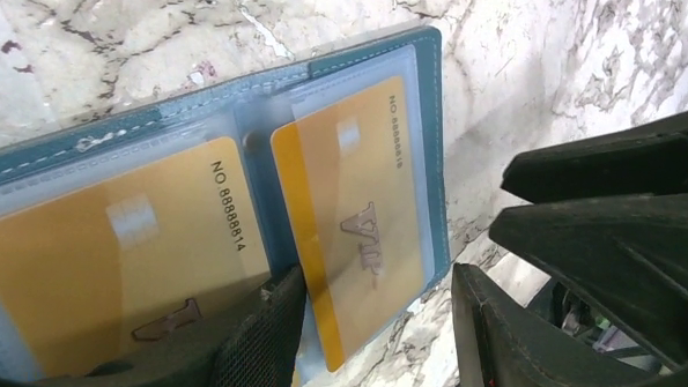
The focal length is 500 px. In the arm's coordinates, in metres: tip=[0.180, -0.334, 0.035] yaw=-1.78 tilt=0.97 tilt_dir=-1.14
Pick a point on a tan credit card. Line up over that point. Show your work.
Tan credit card: pixel (120, 260)
Where the gripper would land: (345, 260)
Offset right in the picture ≈ -0.063 m
Offset up in the picture ≈ 0.023 m
Picture right, in the arm's axes = (cos(yaw), sin(yaw)) = (cos(-1.78), sin(-1.78)) = (-0.208, -0.978)
Picture up, in the arm's axes = (-sin(yaw), cos(yaw)) = (0.978, -0.208)
Move = offset right × picture right + offset up × picture up = -0.063 × (-0.208, -0.978) + 0.023 × (0.978, -0.208) = (0.036, 0.057) m
Target = tip + move = (0.180, -0.334) + (0.036, 0.057) = (0.216, -0.277) m
Length of the move = √(0.036² + 0.057²) = 0.067 m
Lined up before moving (within 0.02 m)? 0.067 ≥ 0.02, so no
